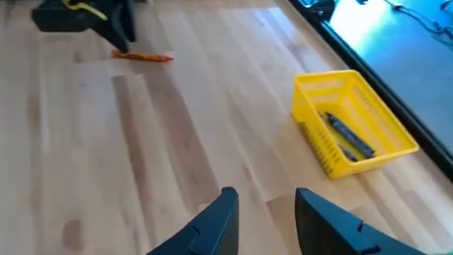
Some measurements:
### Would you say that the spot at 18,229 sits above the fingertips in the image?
No.

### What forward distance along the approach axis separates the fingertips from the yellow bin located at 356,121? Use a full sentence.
Measured along the approach axis, the fingertips are short of the yellow bin located at 356,121 by 31.5 centimeters.

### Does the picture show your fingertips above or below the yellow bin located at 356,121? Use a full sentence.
In the picture, the fingertips are below the yellow bin located at 356,121.

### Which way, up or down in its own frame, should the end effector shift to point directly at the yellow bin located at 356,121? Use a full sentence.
In the gripper's frame, the vertical direction toward the yellow bin located at 356,121 is down.

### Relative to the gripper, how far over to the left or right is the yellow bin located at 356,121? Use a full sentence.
The off-center distance of the yellow bin located at 356,121 from the gripper centerline is 15.7 centimeters to the right.

